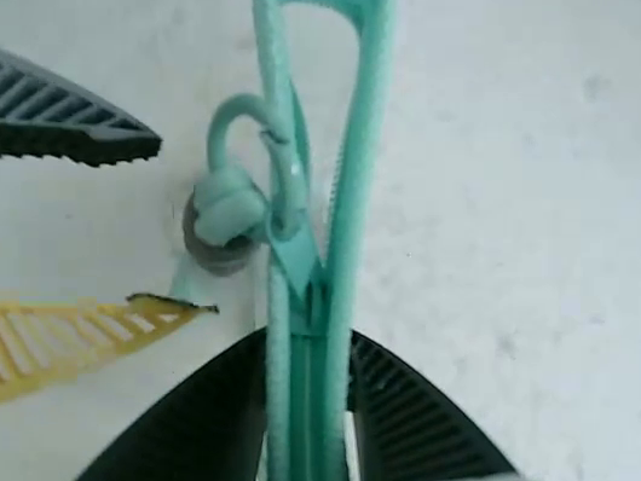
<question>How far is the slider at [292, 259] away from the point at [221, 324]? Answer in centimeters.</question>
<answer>18.0 cm</answer>
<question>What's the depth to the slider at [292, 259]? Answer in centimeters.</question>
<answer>12.2 cm</answer>
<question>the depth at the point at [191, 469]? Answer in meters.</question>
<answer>0.087 m</answer>
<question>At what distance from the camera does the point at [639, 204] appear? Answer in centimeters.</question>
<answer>35.5 cm</answer>
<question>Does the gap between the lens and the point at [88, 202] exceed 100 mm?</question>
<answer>yep</answer>
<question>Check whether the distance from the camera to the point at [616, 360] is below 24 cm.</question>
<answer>nope</answer>
